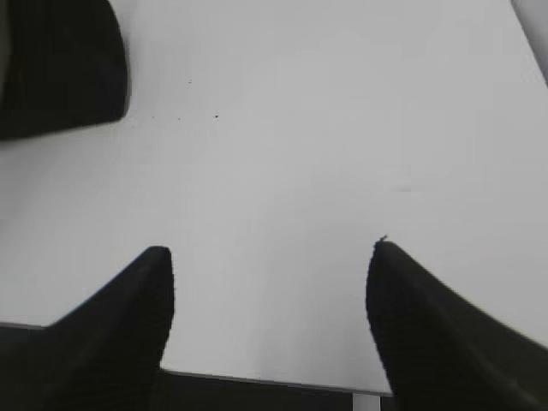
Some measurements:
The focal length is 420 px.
Input: Quick one: depth of the bag near x=51, y=69 in centimeters? Format: JSON
Output: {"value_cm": 40.9}
Input: Quick one: depth of the point at x=324, y=211 in centimeters? Format: JSON
Output: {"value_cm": 40.1}
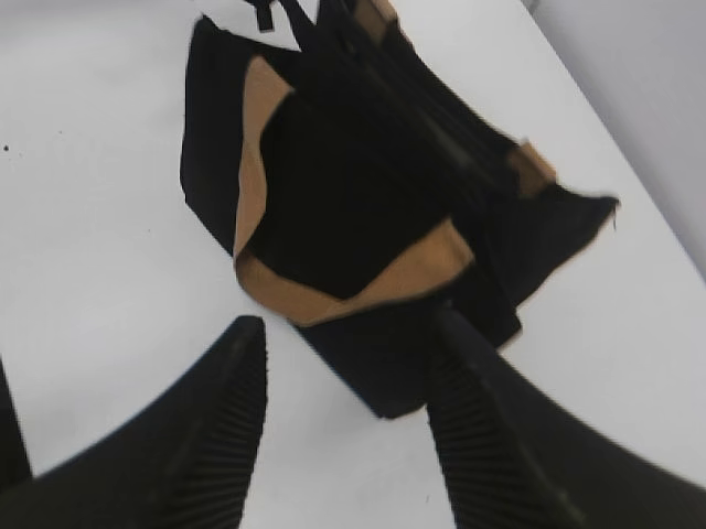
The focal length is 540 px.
Input: Quick one: depth of the point at x=23, y=323 in centimeters? Format: JSON
Output: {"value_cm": 39.1}
Input: Quick one: depth of the point at x=182, y=323 in centimeters? Format: JSON
Output: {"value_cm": 41.0}
